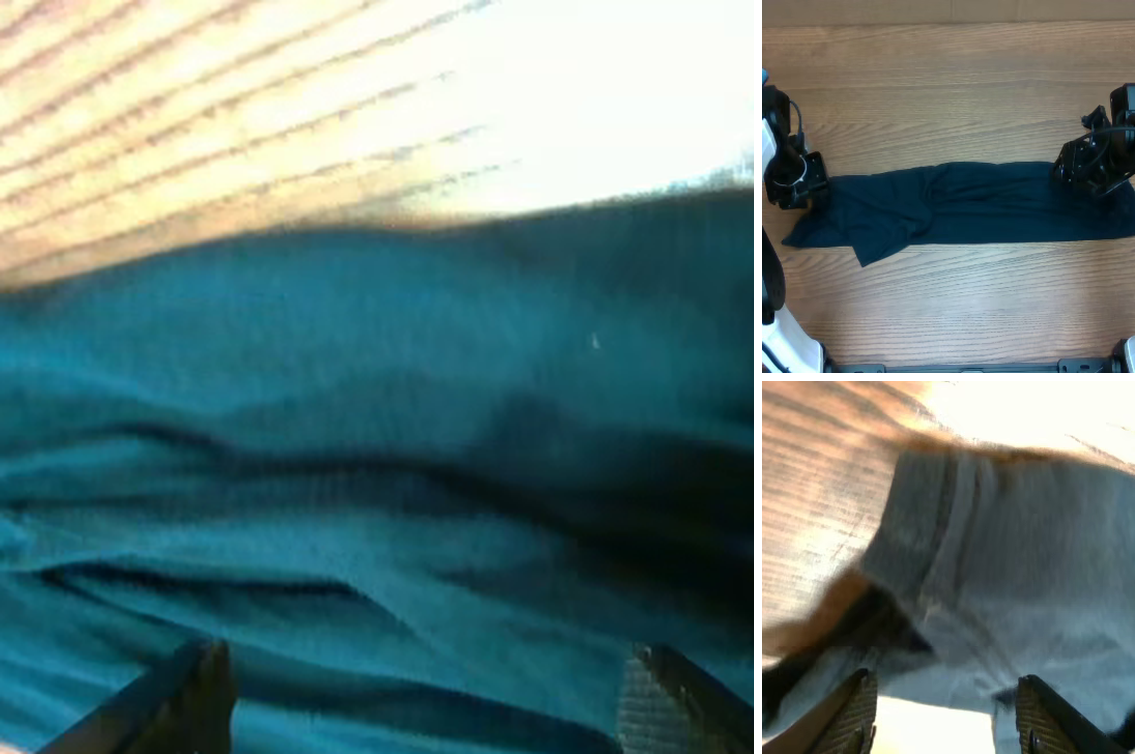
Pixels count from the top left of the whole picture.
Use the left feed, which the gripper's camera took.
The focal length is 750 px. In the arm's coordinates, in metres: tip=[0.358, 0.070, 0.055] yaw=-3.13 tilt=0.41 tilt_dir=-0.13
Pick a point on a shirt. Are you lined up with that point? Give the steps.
Shirt: pixel (500, 458)
Going straight down, the gripper lands at: (549, 483)
Gap right in the picture ≈ -0.010 m
Gap up in the picture ≈ 0.003 m
Picture right, in the arm's axes = (cos(yaw), sin(yaw)) = (cos(-3.13), sin(-3.13)) = (-1.000, -0.012)
Picture up, in the arm's axes = (-sin(yaw), cos(yaw)) = (0.012, -1.000)
Move = gap right · picture right + gap up · picture up = -0.010 · (-1.000, -0.012) + 0.003 · (0.012, -1.000) = (0.010, -0.003) m
New position = tip + move = (0.358, 0.070) + (0.010, -0.003) = (0.368, 0.067) m
Distance to move = √(0.010² + (-0.003)²) = 0.010 m
Lined up (within 0.02 m)? 0.010 < 0.02, so yes
